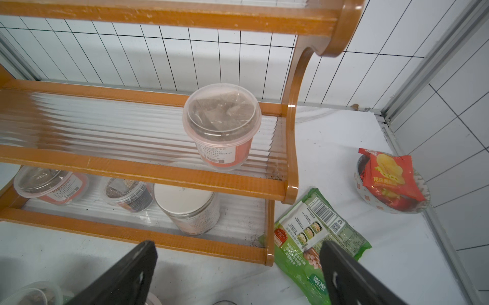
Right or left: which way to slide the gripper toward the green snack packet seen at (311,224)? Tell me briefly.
I'd say right.
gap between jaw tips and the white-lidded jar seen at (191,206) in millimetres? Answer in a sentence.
The fingertips are 135 millimeters from the white-lidded jar seen at (191,206).
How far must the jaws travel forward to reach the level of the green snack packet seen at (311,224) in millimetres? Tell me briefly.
I'd say 162 millimeters.
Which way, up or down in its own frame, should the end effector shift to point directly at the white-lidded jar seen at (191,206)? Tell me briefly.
Move down.
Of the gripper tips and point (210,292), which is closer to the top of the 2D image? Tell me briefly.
The gripper tips are closer to the top edge than point (210,292).
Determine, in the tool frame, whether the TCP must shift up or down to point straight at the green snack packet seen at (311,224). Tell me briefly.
Move the gripper down.
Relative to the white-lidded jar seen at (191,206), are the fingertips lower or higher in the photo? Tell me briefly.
The fingertips are lower in the photo.
